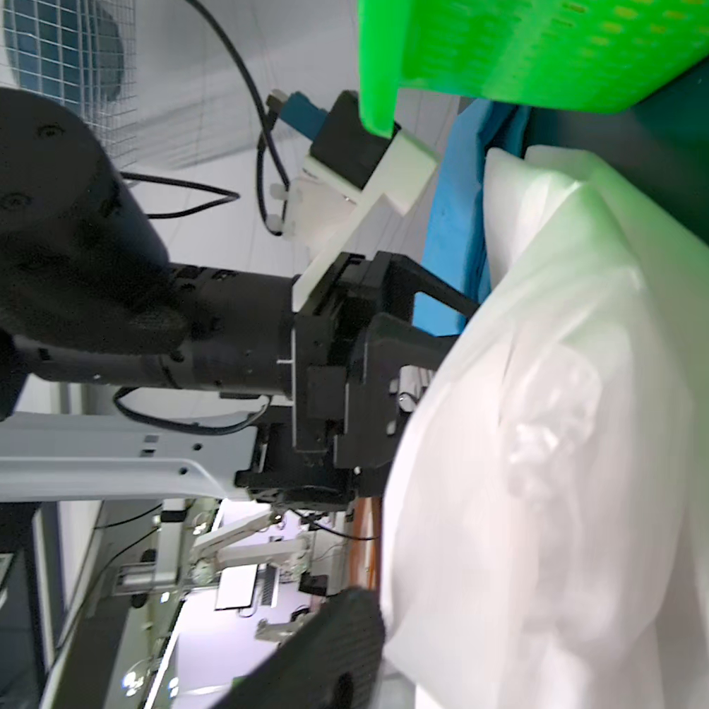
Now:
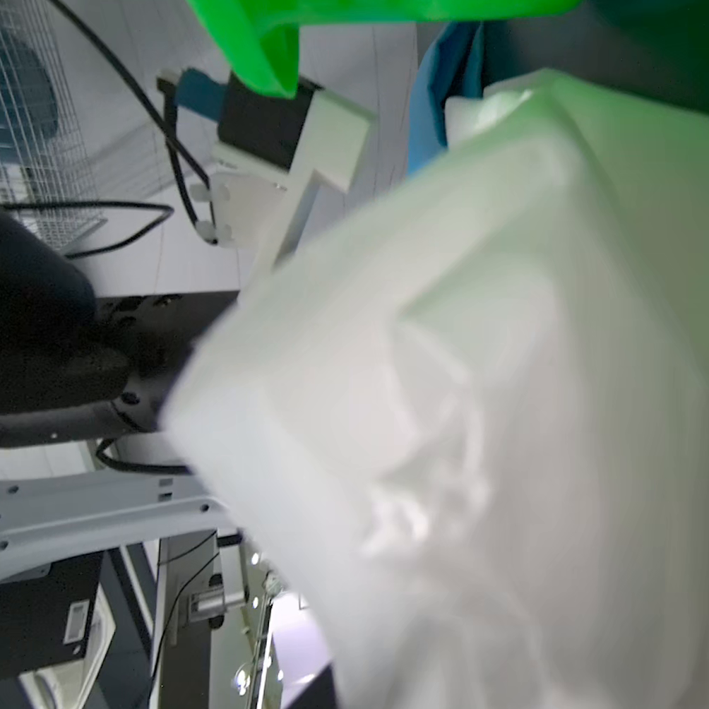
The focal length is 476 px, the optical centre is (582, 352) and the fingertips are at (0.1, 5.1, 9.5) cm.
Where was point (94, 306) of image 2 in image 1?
[166, 271]
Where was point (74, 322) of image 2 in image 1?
[152, 282]
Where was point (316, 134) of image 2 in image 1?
[392, 165]
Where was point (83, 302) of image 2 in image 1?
[162, 267]
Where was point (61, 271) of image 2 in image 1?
[152, 240]
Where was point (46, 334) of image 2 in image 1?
[130, 289]
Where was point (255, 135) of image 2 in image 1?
[338, 155]
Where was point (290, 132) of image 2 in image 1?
[368, 158]
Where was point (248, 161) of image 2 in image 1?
[328, 175]
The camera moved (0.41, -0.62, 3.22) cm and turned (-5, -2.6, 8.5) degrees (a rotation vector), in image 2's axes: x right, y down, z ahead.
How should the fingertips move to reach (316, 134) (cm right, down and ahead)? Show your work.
In image 1: (392, 165)
Lens distortion: small, but non-square pixels can throw off triangulation
Depth by eye: about 21.3 cm
Right of the camera: about -12.0 cm
Down from the camera: about -9.1 cm
From the fingertips = (right, down, depth) - fingertips = (-12.0, -9.1, 21.3) - (0.1, 5.1, 9.5) = (-12.1, -14.2, 11.8) cm
Between the fingers? no
